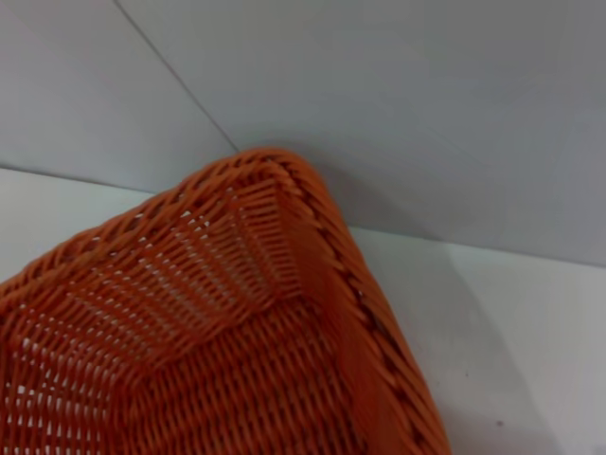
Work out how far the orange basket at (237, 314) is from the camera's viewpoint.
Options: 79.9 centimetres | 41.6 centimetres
41.6 centimetres
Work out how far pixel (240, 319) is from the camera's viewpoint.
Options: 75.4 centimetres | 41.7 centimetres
41.7 centimetres
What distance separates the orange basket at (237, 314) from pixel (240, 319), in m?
0.005 metres
